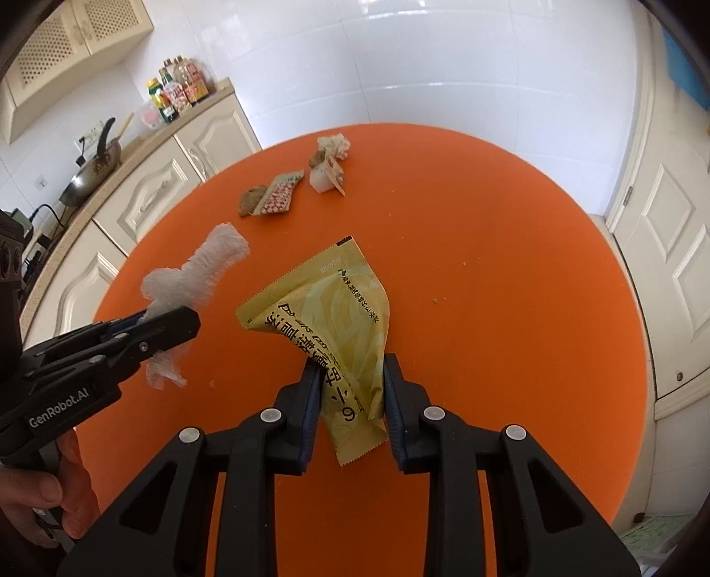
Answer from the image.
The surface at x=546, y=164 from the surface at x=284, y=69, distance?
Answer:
around 1190 mm
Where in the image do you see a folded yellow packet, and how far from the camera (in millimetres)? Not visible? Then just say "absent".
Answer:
x=342, y=311, 105 mm
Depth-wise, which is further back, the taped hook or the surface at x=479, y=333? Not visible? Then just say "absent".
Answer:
absent
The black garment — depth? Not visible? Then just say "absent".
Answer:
absent
